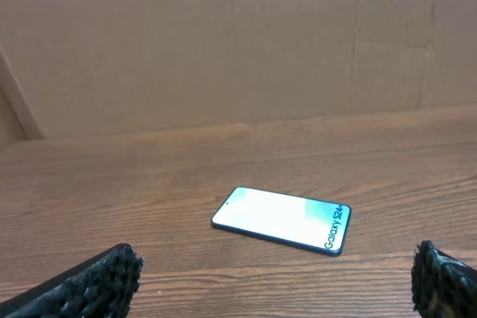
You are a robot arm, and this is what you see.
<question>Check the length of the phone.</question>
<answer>15.9 cm</answer>
